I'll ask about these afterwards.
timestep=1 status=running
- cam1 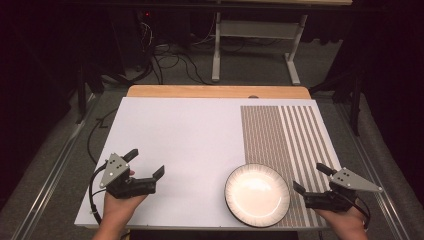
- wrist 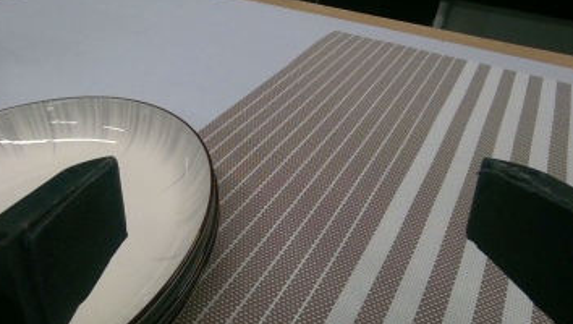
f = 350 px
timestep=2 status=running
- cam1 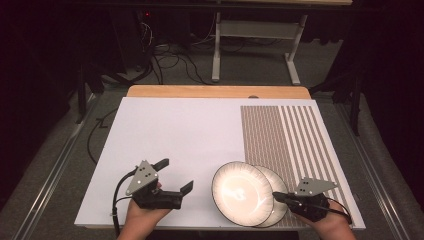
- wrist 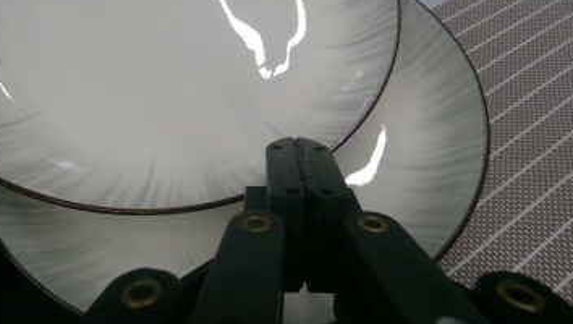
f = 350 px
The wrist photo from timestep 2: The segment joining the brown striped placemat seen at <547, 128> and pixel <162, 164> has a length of 18 centimeters.
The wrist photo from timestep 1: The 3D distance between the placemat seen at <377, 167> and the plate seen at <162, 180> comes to 14 centimeters.
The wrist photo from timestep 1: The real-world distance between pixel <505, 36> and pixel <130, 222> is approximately 166 centimeters.
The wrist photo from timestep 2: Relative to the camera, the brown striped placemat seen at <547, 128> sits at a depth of 17 centimeters.
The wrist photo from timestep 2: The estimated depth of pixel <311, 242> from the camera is 8 centimeters.
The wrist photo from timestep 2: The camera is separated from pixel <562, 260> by 14 centimeters.
